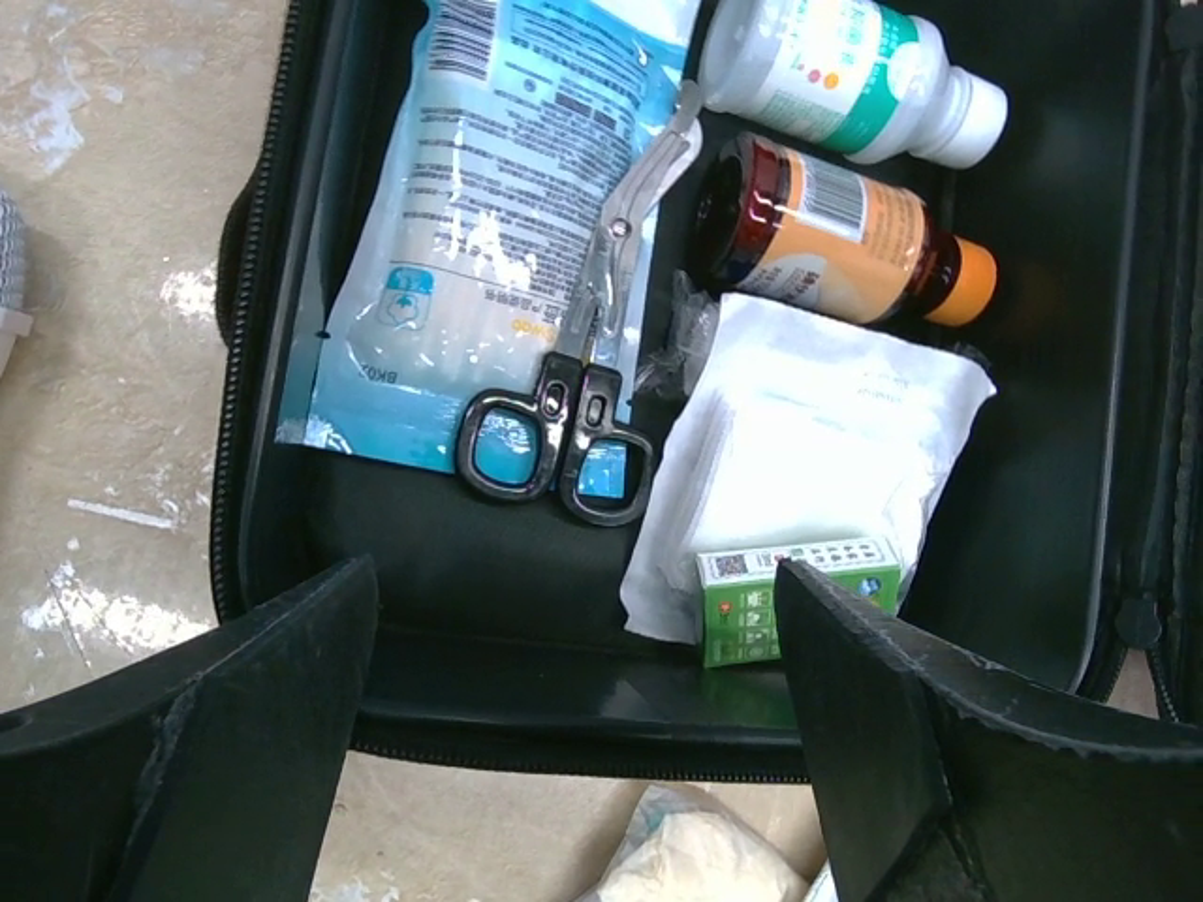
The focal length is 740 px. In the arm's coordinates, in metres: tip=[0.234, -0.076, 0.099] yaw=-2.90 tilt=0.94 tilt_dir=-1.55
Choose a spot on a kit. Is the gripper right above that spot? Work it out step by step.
Kit: pixel (1062, 559)
Where the gripper would land: (508, 553)
Offset right in the picture ≈ 0.151 m
Offset up in the picture ≈ 0.000 m
Picture right, in the arm's axes = (cos(yaw), sin(yaw)) = (cos(-2.90), sin(-2.90)) = (-0.971, -0.239)
Picture up, in the arm's axes = (-sin(yaw), cos(yaw)) = (0.239, -0.971)
Move = offset right × picture right + offset up × picture up = 0.151 × (-0.971, -0.239) + 0.000 × (0.239, -0.971) = (-0.147, -0.036) m
New position = tip + move = (0.234, -0.076) + (-0.147, -0.036) = (0.087, -0.112) m
Distance to move = √((-0.147)² + (-0.036)²) = 0.151 m
Lined up (within 0.02 m)? 0.151 ≥ 0.02, so no
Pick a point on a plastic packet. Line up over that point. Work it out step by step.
Plastic packet: pixel (536, 102)
Where the gripper would land: (508, 553)
Offset right in the picture ≈ 0.002 m
Offset up in the picture ≈ 0.131 m
Picture right, in the arm's axes = (cos(yaw), sin(yaw)) = (cos(-2.90), sin(-2.90)) = (-0.971, -0.239)
Picture up, in the arm's axes = (-sin(yaw), cos(yaw)) = (0.239, -0.971)
Move = offset right × picture right + offset up × picture up = 0.002 × (-0.971, -0.239) + 0.131 × (0.239, -0.971) = (0.029, -0.128) m
New position = tip + move = (0.234, -0.076) + (0.029, -0.128) = (0.263, -0.204) m
Distance to move = √(0.029² + (-0.128)²) = 0.131 m
Lined up to begin with (within 0.02 m)? 0.131 ≥ 0.02, so no
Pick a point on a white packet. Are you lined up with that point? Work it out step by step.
White packet: pixel (820, 431)
Where the gripper would land: (508, 553)
Offset right in the picture ≈ 0.087 m
Offset up in the picture ≈ 0.037 m
Picture right, in the arm's axes = (cos(yaw), sin(yaw)) = (cos(-2.90), sin(-2.90)) = (-0.971, -0.239)
Picture up, in the arm's axes = (-sin(yaw), cos(yaw)) = (0.239, -0.971)
Move = offset right × picture right + offset up × picture up = 0.087 × (-0.971, -0.239) + 0.037 × (0.239, -0.971) = (-0.076, -0.057) m
New position = tip + move = (0.234, -0.076) + (-0.076, -0.057) = (0.158, -0.133) m
Distance to move = √((-0.076)² + (-0.057)²) = 0.095 m
Lined up (within 0.02 m)? 0.095 ≥ 0.02, so no
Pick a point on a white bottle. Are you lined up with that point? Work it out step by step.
White bottle: pixel (850, 76)
Where the gripper would land: (508, 553)
Offset right in the picture ≈ 0.101 m
Offset up in the picture ≈ 0.151 m
Picture right, in the arm's axes = (cos(yaw), sin(yaw)) = (cos(-2.90), sin(-2.90)) = (-0.971, -0.239)
Picture up, in the arm's axes = (-sin(yaw), cos(yaw)) = (0.239, -0.971)
Move = offset right × picture right + offset up × picture up = 0.101 × (-0.971, -0.239) + 0.151 × (0.239, -0.971) = (-0.062, -0.171) m
New position = tip + move = (0.234, -0.076) + (-0.062, -0.171) = (0.172, -0.247) m
Distance to move = √((-0.062)² + (-0.171)²) = 0.182 m
Lined up (within 0.02 m)? 0.182 ≥ 0.02, so no
